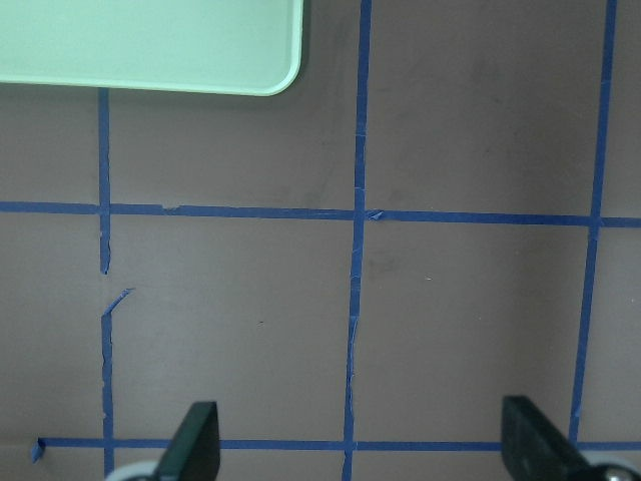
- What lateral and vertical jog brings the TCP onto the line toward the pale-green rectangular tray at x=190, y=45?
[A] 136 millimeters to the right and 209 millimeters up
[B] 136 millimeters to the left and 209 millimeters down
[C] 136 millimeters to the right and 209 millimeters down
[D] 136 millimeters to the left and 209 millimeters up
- D
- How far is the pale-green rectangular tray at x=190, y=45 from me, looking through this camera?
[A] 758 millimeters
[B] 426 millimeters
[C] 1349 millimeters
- B
